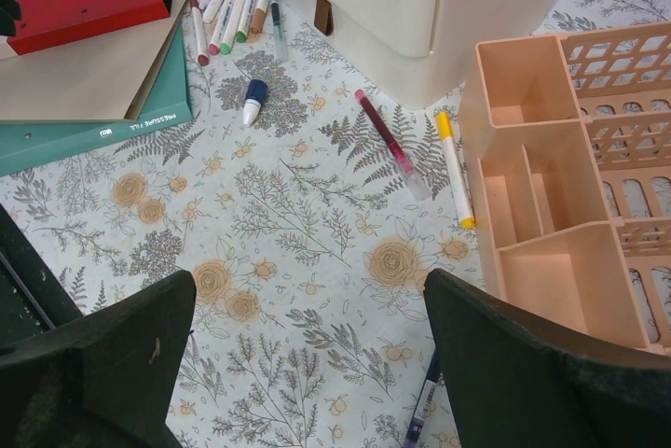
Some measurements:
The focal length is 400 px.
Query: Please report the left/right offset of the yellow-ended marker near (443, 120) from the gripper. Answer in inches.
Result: Right 5.1in.
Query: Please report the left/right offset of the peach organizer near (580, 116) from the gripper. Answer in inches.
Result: Right 7.7in.
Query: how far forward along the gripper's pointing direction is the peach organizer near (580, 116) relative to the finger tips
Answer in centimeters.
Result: About 16.6cm.
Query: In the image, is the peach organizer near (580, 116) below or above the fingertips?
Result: Above.
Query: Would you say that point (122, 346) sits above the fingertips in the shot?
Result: No.
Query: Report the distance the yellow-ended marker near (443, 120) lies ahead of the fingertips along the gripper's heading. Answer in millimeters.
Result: About 253mm.
